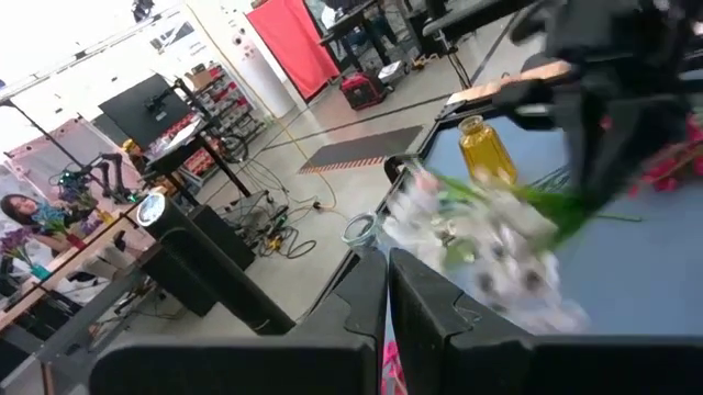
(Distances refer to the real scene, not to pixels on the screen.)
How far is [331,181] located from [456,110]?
8.055ft

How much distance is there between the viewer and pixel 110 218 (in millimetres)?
2478

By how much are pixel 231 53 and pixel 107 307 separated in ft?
13.85

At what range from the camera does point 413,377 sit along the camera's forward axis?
77 mm

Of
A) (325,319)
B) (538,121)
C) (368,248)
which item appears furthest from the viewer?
(368,248)

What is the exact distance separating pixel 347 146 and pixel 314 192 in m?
0.71

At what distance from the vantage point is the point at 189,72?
515.4cm

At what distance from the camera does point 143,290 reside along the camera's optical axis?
118.96 inches

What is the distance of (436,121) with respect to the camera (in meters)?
0.80

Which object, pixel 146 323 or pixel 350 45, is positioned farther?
pixel 350 45

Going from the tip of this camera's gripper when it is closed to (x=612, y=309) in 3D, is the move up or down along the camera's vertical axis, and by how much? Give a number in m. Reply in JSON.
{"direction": "down", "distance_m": 0.079}

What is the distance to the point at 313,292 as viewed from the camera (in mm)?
2080

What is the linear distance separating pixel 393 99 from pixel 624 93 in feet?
12.81

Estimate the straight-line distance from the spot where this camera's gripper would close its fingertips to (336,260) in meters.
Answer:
2.13

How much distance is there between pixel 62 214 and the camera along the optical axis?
2310mm

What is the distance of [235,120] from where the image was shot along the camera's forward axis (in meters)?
5.55

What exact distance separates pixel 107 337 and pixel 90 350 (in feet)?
0.39

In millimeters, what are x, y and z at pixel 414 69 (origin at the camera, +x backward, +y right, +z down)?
(-4303, 727, -1592)

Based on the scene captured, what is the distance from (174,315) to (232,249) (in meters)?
0.70

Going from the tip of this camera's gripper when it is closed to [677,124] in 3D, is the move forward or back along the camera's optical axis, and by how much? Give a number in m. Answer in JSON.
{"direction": "forward", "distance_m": 0.125}

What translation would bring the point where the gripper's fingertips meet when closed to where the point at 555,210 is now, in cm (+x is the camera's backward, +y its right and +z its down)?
(-14.4, 13.4, -1.2)

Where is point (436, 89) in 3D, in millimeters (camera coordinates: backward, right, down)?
(-3514, 811, -1103)

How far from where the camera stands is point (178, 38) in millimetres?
5037

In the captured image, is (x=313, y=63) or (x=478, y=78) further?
(x=313, y=63)

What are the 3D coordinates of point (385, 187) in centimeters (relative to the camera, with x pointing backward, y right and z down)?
(-258.2, 21.9, -9.9)

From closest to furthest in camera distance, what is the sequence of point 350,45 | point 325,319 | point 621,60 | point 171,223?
point 325,319
point 621,60
point 171,223
point 350,45

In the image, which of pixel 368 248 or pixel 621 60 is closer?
pixel 621 60
